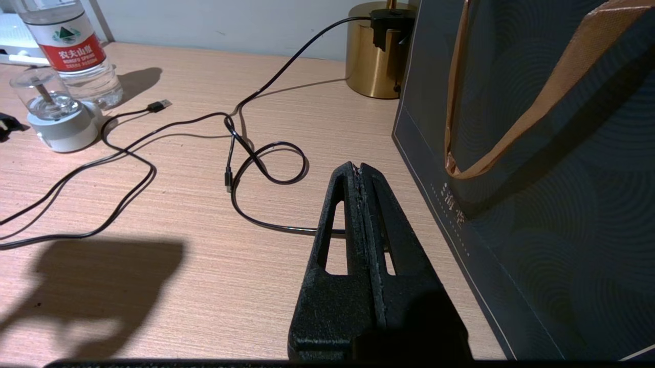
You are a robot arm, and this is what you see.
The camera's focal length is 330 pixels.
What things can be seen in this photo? There is a clear bottle with a red label, a small white and clear device, black cables, a gold cylinder, a dark bag with a brown handle, and a black gripper on a wooden desk.
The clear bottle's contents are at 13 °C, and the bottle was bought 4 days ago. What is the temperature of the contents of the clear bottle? The contents of the clear bottle are at 13 °C.
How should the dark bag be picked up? By its brown handle
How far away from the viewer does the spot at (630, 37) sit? Approximately 5.4 in.
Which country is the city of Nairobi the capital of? Nairobi is the capital of Kenya.
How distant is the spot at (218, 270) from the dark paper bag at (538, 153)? Approximately 10.8 in.
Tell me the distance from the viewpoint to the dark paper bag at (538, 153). Approximately 7.8 in.
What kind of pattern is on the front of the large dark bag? Faint curved lines
